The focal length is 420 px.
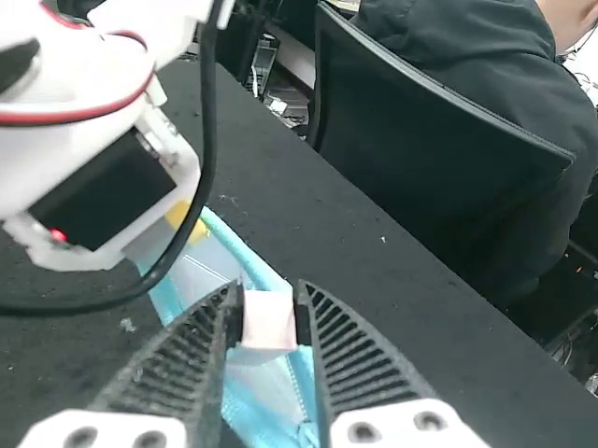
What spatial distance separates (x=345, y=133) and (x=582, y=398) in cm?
45.7

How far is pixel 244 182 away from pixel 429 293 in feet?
0.735

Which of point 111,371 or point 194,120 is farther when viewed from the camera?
point 194,120

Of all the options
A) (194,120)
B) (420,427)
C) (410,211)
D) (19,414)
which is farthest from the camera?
(410,211)

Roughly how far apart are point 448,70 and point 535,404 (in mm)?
425

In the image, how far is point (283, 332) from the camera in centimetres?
12.8

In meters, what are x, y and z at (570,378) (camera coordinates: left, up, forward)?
(-0.270, -0.154, 0.413)

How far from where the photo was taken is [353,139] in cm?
67.0

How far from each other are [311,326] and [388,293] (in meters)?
0.314

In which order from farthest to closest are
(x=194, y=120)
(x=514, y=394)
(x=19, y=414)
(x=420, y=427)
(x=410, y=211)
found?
(x=410, y=211) > (x=194, y=120) > (x=514, y=394) > (x=19, y=414) > (x=420, y=427)

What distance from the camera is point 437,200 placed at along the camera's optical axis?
63.1 centimetres

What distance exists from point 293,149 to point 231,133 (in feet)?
0.269

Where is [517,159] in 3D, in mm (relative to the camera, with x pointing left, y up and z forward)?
(-277, 77, 528)

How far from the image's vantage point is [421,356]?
0.365m

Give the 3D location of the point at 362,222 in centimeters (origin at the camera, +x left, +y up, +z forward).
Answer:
(-7.7, -0.2, 48.0)

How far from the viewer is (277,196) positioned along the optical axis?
1.504 ft

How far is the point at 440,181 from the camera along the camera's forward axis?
0.608m

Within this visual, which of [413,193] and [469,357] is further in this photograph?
[413,193]

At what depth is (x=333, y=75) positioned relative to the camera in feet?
2.068

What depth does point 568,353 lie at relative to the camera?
1.304 meters

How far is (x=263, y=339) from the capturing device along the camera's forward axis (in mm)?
127

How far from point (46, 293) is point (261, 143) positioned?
31.0 cm

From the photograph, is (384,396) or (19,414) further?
(19,414)
